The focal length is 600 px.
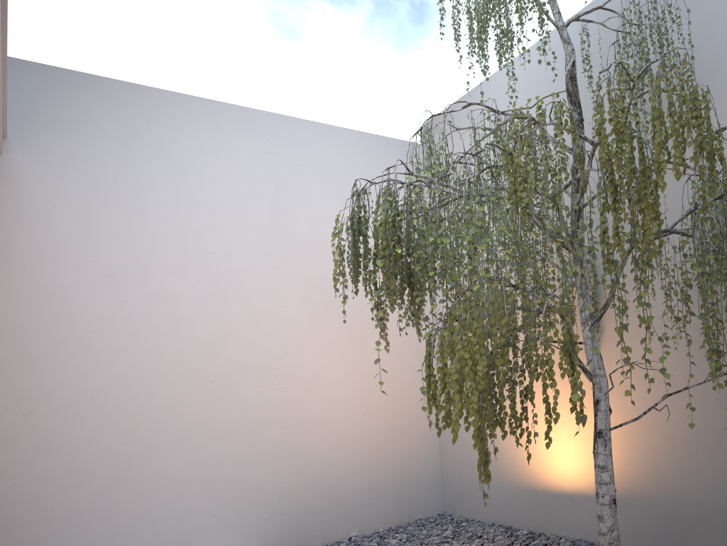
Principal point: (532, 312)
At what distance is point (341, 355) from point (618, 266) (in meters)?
2.89

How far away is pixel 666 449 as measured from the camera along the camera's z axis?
131 inches

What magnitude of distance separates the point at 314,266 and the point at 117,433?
1.66 metres

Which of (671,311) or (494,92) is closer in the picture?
(671,311)

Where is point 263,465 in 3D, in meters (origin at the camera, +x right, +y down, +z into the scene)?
(-1.84, 1.05, 4.14)

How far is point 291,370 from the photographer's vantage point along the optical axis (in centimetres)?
435

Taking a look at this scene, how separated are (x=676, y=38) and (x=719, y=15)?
0.27 metres

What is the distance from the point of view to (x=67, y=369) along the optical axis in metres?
3.50

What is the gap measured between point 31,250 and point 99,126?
2.91 ft

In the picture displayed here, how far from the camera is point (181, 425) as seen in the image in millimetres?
3848

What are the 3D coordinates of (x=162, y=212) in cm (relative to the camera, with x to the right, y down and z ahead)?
(-245, -66, 394)

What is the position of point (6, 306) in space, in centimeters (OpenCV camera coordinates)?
(-296, -4, 337)

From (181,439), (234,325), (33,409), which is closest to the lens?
(33,409)

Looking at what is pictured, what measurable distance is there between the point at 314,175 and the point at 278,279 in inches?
35.1

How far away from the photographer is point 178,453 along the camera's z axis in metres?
3.82

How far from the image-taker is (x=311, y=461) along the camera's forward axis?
436 centimetres

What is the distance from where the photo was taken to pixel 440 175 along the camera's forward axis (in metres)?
3.15

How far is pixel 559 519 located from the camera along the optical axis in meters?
3.97

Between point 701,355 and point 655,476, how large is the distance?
76cm

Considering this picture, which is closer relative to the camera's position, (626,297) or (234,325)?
(626,297)

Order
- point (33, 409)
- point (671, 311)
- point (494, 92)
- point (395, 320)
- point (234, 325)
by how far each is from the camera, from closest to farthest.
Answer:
1. point (671, 311)
2. point (33, 409)
3. point (234, 325)
4. point (494, 92)
5. point (395, 320)

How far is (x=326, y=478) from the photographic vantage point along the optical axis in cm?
442

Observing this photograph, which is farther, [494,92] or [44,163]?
[494,92]
